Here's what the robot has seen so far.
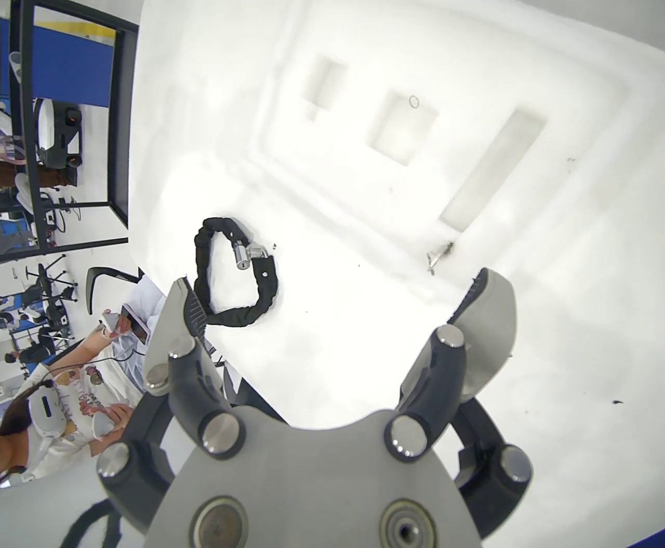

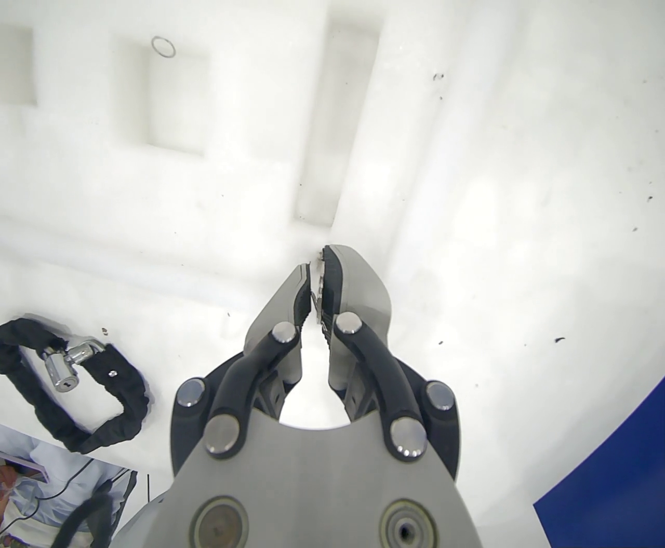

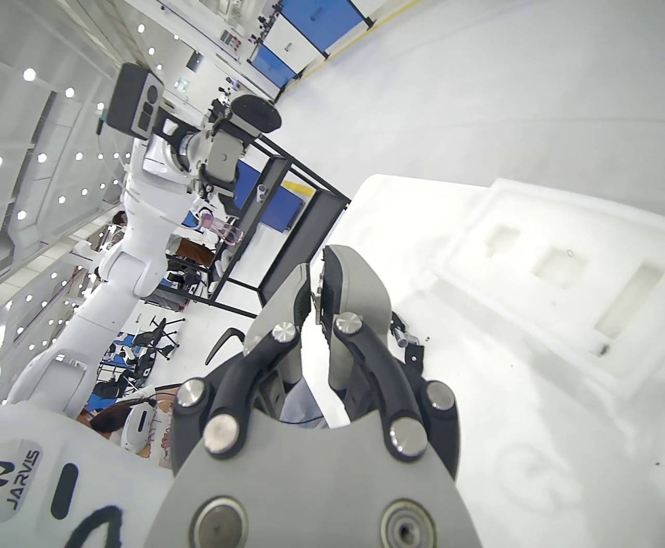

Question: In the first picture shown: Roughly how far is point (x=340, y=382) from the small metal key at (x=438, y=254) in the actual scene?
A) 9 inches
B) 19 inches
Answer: A)

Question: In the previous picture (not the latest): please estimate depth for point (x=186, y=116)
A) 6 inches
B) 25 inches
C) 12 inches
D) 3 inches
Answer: A)

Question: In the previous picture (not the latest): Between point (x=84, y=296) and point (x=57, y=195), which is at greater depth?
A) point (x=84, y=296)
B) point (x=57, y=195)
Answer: A)

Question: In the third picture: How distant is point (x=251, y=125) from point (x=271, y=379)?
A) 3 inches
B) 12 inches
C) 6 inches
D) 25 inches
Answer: B)

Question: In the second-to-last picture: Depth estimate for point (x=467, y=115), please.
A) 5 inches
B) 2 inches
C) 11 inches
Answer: A)

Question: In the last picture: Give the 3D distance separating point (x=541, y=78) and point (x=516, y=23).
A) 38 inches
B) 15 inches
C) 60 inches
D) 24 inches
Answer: D)

